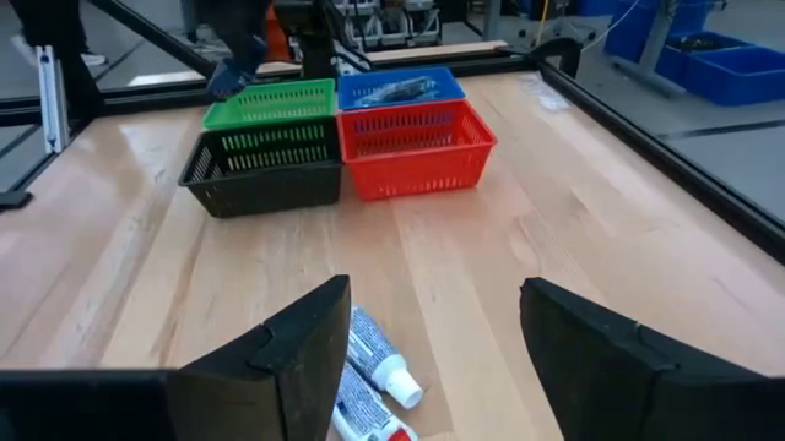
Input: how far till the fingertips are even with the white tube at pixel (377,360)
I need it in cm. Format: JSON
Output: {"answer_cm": 10.8}
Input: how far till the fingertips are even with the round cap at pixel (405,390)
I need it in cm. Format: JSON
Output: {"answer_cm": 9.1}
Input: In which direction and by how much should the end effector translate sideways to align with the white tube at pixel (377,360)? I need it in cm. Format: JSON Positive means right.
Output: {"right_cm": -2.2}
